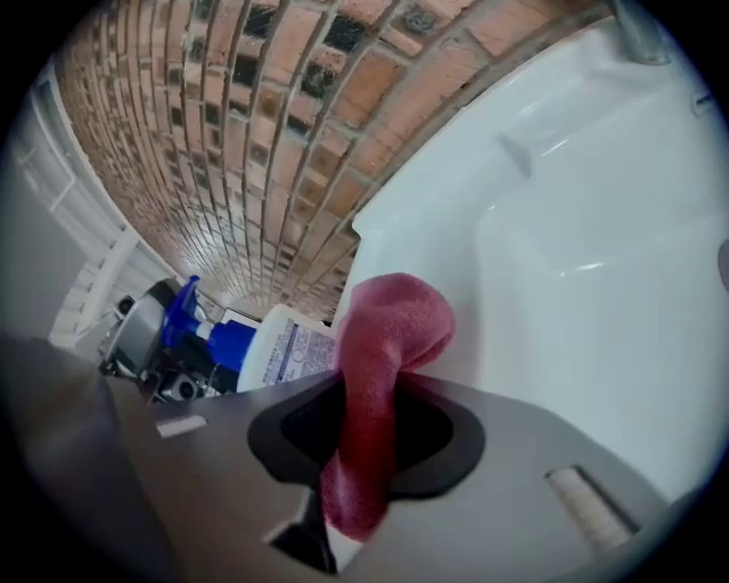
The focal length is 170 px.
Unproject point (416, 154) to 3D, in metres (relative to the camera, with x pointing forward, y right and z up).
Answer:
(0.207, 0.070, 0.189)

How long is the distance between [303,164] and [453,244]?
0.282 metres

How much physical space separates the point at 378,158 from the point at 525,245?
9.17 inches

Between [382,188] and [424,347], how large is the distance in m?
0.267

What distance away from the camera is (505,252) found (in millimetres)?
113

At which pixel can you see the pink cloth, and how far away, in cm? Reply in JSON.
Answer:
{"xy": [382, 341], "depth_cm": 9.1}

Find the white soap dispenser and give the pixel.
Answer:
[278, 349]

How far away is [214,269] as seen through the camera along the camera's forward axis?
0.953m

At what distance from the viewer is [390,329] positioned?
0.094 m

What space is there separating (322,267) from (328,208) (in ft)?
0.854

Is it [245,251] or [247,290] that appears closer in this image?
[245,251]

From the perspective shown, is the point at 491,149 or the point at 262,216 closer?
the point at 491,149

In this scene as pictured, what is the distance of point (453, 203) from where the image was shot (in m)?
0.171

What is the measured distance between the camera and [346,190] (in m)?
0.294

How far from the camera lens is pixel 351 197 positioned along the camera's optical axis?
307 millimetres

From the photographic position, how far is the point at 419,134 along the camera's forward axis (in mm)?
183

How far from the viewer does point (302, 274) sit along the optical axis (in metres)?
0.673

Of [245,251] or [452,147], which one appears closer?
[452,147]

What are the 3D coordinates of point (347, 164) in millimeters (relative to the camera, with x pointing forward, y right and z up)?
(247, -31, 199)
